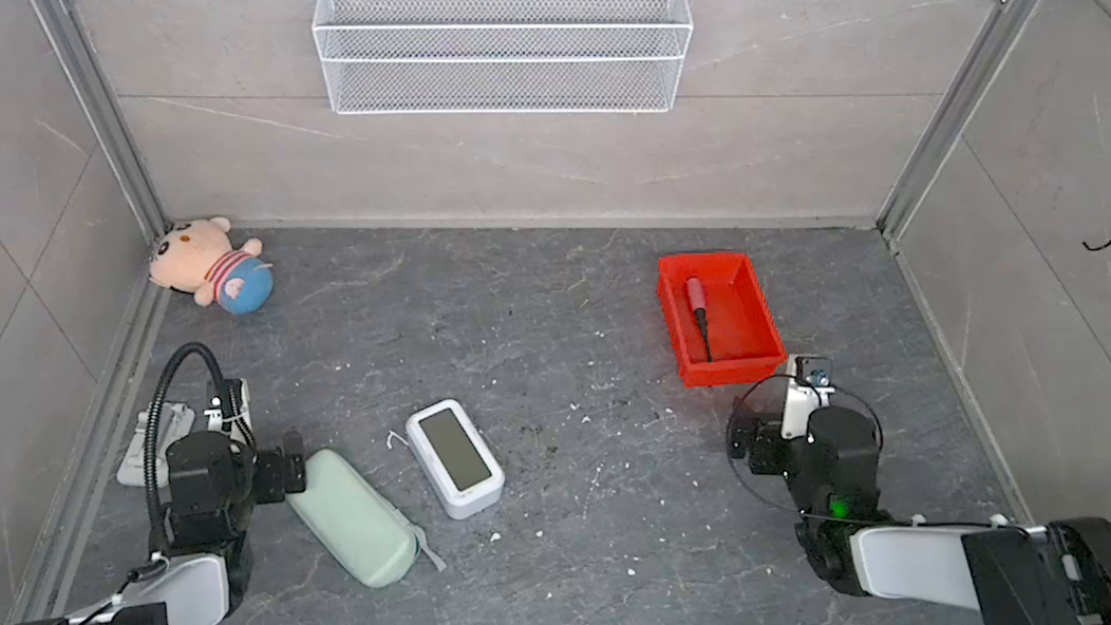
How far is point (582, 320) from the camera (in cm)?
111.8
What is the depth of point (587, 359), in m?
1.072
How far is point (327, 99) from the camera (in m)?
0.948
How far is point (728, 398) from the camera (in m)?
1.034
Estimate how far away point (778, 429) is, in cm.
84.1
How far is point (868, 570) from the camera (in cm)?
66.1
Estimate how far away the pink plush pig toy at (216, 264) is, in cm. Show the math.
Actual size ≈ 18.4 cm
Opposite edges: (159, 235), (274, 293)
Size in the image = √((274 − 159)² + (293 − 235)²) = 129 px
Focal length ≈ 770 px
Distance = focal length × actual size ÷ size in the image = 770 × 18.4 ÷ 129 = 109.8 cm
